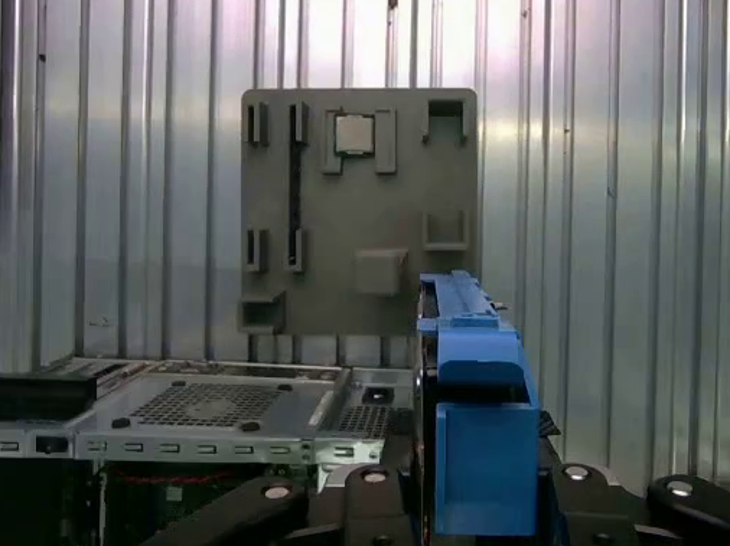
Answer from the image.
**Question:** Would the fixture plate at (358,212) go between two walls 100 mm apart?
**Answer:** No.

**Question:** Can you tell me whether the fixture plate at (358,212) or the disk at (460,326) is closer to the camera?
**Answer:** The disk.

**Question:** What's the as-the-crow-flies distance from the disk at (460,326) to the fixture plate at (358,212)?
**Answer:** 38.2 cm.

